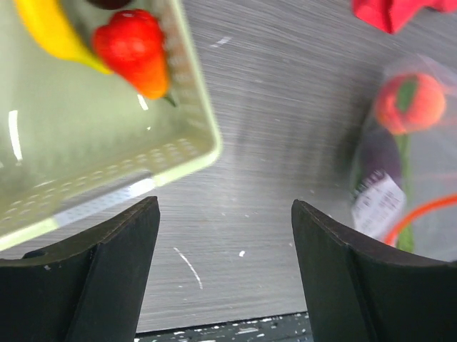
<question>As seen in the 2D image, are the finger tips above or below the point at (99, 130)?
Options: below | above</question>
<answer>below</answer>
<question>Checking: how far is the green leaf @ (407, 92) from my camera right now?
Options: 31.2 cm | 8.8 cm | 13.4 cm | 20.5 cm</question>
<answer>31.2 cm</answer>
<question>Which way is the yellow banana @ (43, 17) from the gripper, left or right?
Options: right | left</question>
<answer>left</answer>
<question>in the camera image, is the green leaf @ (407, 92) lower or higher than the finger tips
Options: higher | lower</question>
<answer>higher</answer>
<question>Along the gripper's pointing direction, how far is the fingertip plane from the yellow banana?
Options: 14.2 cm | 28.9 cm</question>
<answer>14.2 cm</answer>
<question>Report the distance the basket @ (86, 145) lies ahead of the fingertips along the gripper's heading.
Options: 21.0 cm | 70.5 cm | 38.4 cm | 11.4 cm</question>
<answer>11.4 cm</answer>
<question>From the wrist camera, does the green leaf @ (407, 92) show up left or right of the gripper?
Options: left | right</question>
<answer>right</answer>
